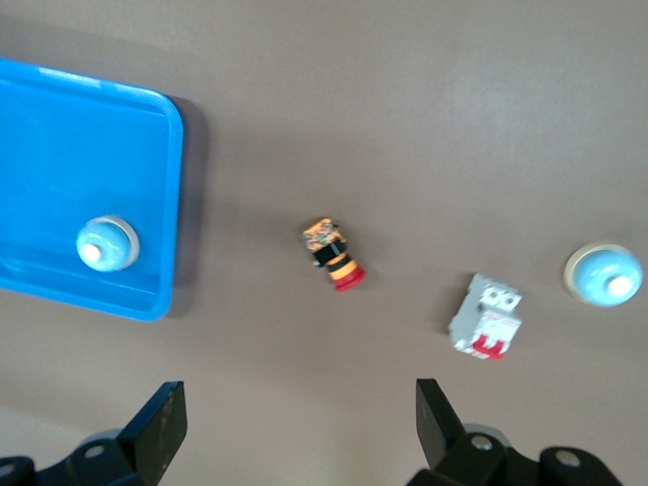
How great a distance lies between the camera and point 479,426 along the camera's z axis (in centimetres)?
48.7

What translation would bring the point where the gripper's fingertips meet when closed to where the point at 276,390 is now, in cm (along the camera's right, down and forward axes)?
(-5.3, 13.0, 34.5)

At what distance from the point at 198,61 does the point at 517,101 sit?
32.0 centimetres

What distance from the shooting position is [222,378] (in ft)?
1.685

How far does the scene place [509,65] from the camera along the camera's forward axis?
1.202 feet

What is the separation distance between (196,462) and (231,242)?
0.345 meters

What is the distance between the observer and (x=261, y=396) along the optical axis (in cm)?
51.4

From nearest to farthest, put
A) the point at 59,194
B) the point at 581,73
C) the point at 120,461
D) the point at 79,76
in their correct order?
the point at 120,461
the point at 581,73
the point at 79,76
the point at 59,194

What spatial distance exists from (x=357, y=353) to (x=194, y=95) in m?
0.346

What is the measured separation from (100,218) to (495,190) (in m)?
0.439

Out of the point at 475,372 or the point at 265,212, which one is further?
the point at 475,372

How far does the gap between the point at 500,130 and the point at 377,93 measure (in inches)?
5.00

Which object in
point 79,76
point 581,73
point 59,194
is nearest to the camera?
point 581,73

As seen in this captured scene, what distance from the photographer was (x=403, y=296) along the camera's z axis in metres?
0.448

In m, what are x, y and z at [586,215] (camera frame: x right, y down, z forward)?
(0.267, -0.030, 0.398)

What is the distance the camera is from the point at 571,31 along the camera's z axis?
13.88 inches

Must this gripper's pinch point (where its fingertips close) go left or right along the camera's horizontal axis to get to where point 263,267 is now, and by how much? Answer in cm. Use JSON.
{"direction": "left", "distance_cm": 6.2}

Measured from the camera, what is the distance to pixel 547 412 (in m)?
0.471

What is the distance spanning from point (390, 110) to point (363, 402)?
1.154 ft

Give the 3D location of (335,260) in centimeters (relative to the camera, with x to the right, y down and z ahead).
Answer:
(1.0, 1.7, 41.5)

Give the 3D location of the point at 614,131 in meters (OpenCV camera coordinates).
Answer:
(0.276, -0.109, 0.372)

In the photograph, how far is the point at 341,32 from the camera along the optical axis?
14.78 inches

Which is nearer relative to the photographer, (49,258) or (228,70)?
(228,70)

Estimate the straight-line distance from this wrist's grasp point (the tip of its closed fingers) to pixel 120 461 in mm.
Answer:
77

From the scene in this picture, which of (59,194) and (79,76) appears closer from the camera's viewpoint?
(79,76)

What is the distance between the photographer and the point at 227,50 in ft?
1.287

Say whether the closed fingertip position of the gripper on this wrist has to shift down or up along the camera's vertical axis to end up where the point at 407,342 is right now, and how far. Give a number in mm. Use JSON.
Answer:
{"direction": "down", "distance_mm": 57}
